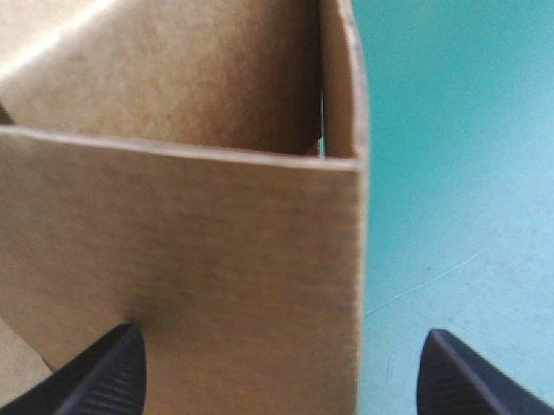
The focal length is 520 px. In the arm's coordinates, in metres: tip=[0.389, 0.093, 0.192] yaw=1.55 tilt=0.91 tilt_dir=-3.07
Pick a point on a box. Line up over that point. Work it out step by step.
Box: at (205, 262)
Going straight down, the gripper lands at: (282, 363)
Gap right in the picture ≈ -0.010 m
Gap up in the picture ≈ 0.008 m
Picture right, in the arm's axes = (cos(yaw), sin(yaw)) = (cos(1.55), sin(1.55)) = (0.021, 1.000)
Picture up, in the arm's axes = (-sin(yaw), cos(yaw)) = (-1.000, 0.021)
Move = gap right × picture right + gap up × picture up = -0.010 × (0.021, 1.000) + 0.008 × (-1.000, 0.021) = (-0.008, -0.010) m
Goal = tip + move = (0.389, 0.093) + (-0.008, -0.010) = (0.381, 0.083) m
Distance to move = √((-0.008)² + (-0.010)²) = 0.013 m
Lined up to begin with (within 0.02 m)? 0.013 < 0.02, so yes
